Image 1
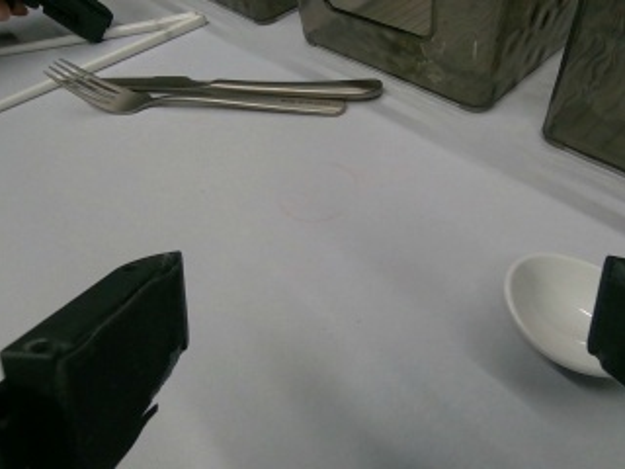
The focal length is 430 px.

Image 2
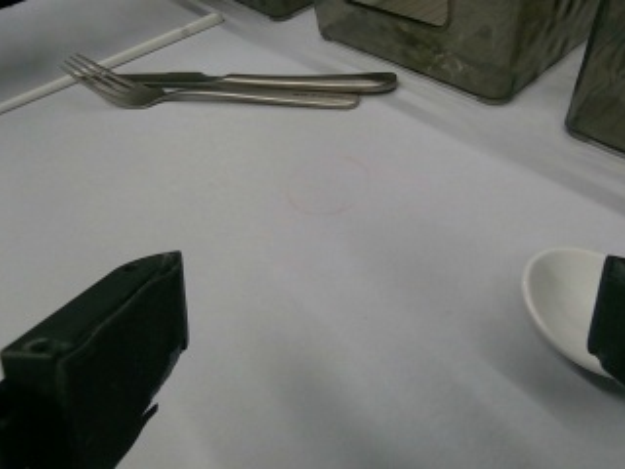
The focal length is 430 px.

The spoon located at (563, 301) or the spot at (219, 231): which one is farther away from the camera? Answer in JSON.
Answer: {"answer": "spot at (219, 231)"}
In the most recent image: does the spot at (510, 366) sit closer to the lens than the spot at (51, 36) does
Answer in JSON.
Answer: {"answer": true}
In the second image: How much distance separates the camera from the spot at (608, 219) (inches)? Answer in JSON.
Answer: {"answer_in": 6.1}
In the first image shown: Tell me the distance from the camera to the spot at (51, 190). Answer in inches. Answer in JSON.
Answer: {"answer_in": 9.5}
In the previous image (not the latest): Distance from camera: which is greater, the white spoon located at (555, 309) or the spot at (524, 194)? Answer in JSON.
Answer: {"answer": "spot at (524, 194)"}
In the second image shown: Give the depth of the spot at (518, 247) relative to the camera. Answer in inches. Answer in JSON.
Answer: {"answer_in": 6.1}
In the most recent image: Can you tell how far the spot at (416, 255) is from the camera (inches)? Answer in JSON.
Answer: {"answer_in": 6.4}
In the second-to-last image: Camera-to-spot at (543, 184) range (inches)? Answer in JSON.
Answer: {"answer_in": 7.2}
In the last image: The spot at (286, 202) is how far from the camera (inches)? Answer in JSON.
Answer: {"answer_in": 7.7}
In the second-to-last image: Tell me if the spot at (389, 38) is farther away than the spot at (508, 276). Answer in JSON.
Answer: {"answer": true}
